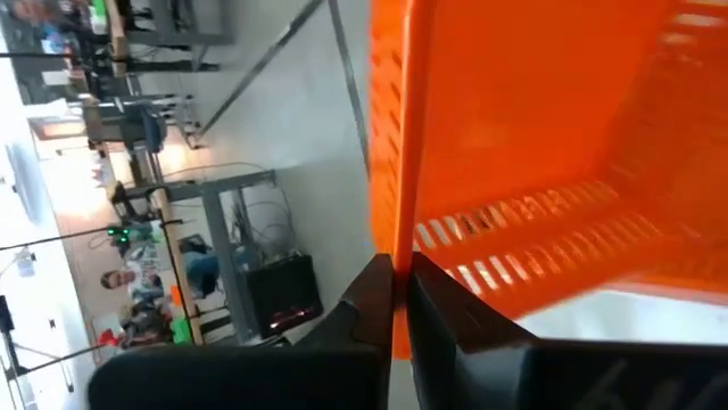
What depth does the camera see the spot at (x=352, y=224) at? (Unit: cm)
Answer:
Roughly 208.9 cm.
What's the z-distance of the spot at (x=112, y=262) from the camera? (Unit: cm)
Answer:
356.0 cm from the camera.
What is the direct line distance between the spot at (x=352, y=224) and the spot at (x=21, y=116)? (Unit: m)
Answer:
Roughly 3.749 m in a straight line.
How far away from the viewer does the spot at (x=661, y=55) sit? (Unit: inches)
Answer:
The camera is 7.5 in from the spot at (x=661, y=55).
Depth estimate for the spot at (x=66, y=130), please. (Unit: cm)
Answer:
369.3 cm.
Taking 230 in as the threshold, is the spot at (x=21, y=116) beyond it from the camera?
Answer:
No
